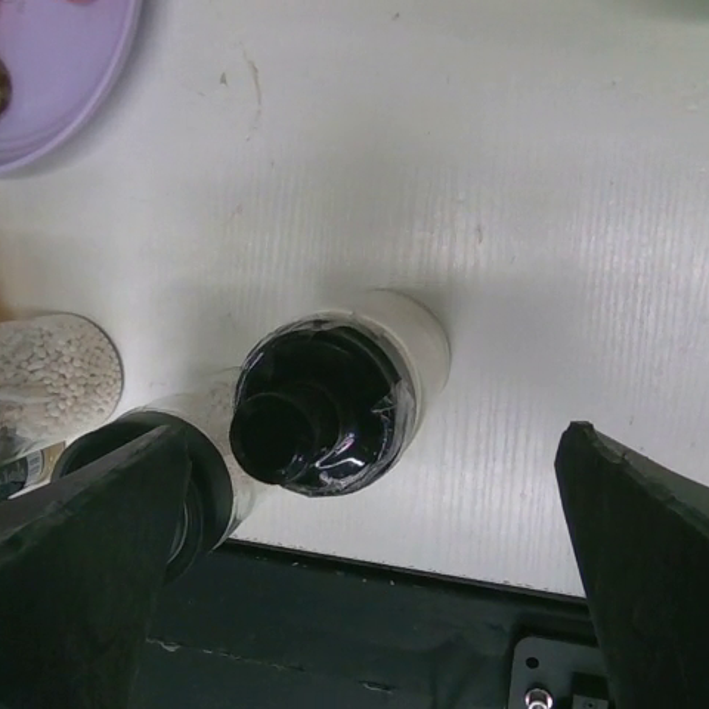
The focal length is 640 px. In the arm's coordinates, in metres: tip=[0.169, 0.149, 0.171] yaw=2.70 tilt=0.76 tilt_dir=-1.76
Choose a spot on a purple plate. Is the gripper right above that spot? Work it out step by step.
Purple plate: at (61, 40)
Spot straight below the gripper: (414, 389)
Offset right in the image: about -0.192 m
Offset up in the image: about 0.148 m
Image right, in the arm's axes = (cos(yaw), sin(yaw)) = (cos(2.70), sin(2.70)) = (-0.904, 0.427)
Image up, in the arm's axes = (-sin(yaw), cos(yaw)) = (-0.427, -0.904)
Move = offset right * image right + offset up * image up = -0.192 * (-0.904, 0.427) + 0.148 * (-0.427, -0.904) = (0.110, -0.216) m
New position = tip + move = (0.169, 0.149) + (0.110, -0.216) = (0.279, -0.067) m
Length of the move = sqrt(0.110^2 + (-0.216)^2) = 0.242 m
Lined up (within 0.02 m)? 0.242 >= 0.02, so no
